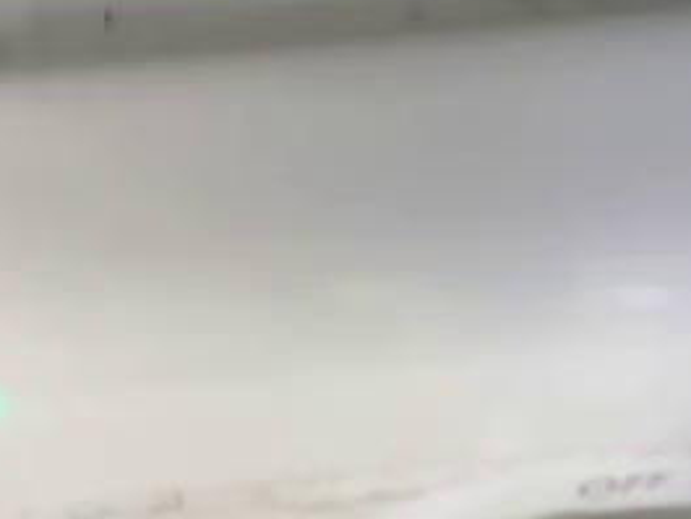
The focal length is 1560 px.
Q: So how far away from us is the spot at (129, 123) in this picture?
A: about 122 millimetres
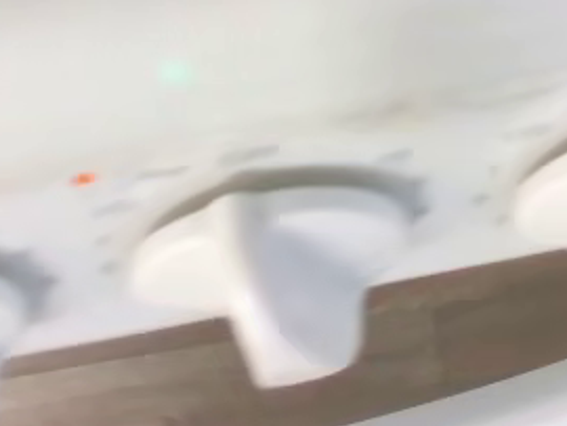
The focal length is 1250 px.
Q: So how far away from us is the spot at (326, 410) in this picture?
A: about 1113 millimetres
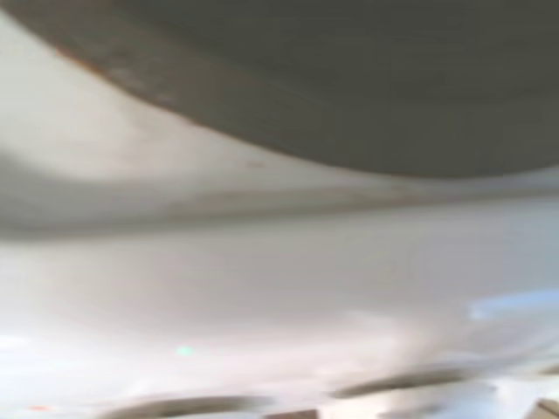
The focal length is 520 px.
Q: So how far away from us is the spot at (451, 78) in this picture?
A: about 104 millimetres
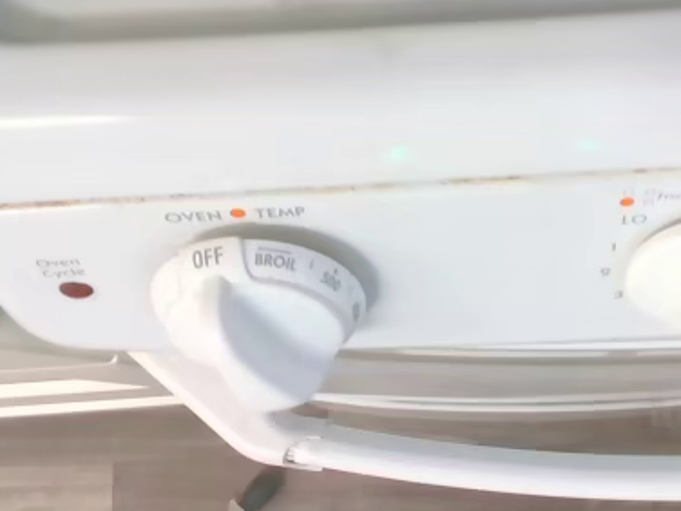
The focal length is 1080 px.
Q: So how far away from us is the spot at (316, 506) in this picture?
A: about 1169 millimetres
